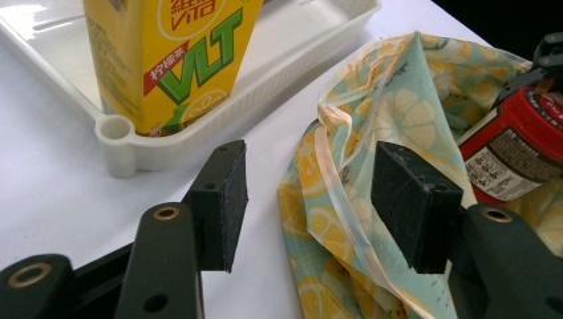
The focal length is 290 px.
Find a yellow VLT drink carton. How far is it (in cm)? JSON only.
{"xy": [169, 44], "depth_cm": 11.6}
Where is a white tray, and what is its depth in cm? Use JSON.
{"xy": [303, 29], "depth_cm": 29.8}
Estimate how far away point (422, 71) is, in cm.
14.9
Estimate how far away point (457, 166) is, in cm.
13.2
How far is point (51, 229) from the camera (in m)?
0.138
